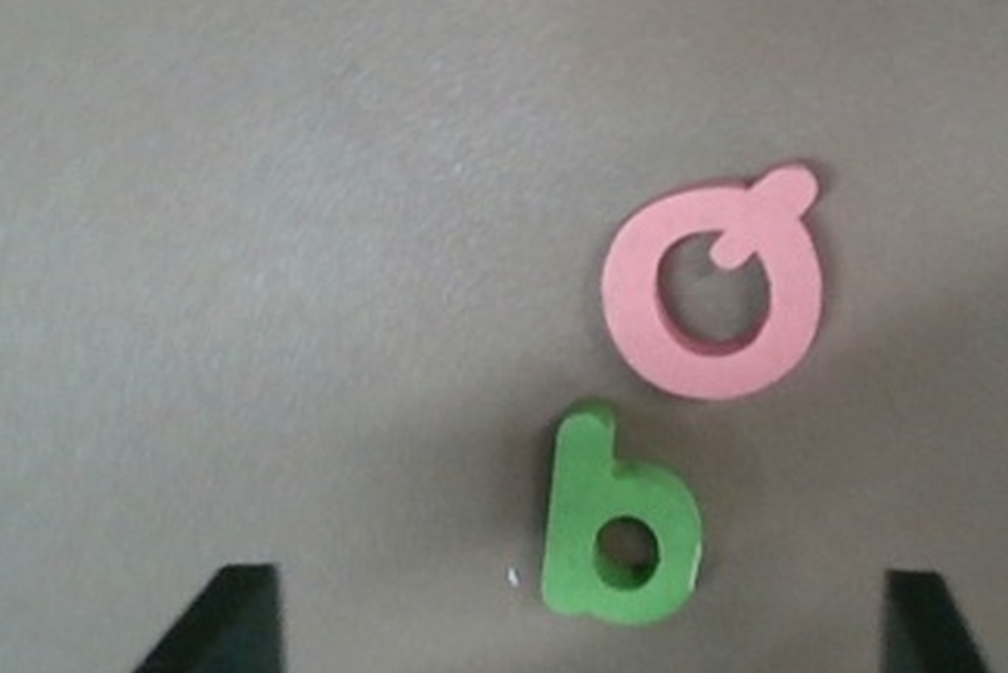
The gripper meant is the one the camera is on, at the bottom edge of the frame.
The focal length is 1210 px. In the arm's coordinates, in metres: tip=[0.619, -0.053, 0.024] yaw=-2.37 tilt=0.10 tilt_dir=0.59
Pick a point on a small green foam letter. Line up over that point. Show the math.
Small green foam letter: at (600, 491)
Where the gripper would land: (602, 586)
Gap right in the image ~ 0.000 m
Gap up in the image ~ 0.016 m
Image right, in the arm's axes = (cos(yaw), sin(yaw)) = (cos(-2.37), sin(-2.37)) = (-0.717, -0.697)
Image up, in the arm's axes = (-sin(yaw), cos(yaw)) = (0.697, -0.717)
Move = gap right * image right + gap up * image up = 0.000 * (-0.717, -0.697) + 0.016 * (0.697, -0.717) = (0.011, -0.011) m
Goal = tip + move = (0.619, -0.053) + (0.011, -0.011) = (0.630, -0.064) m
Length of the move = sqrt(0.011**2 + (-0.011)**2) = 0.016 m
Lined up before the move (within 0.02 m)? 0.016 < 0.02, so yes
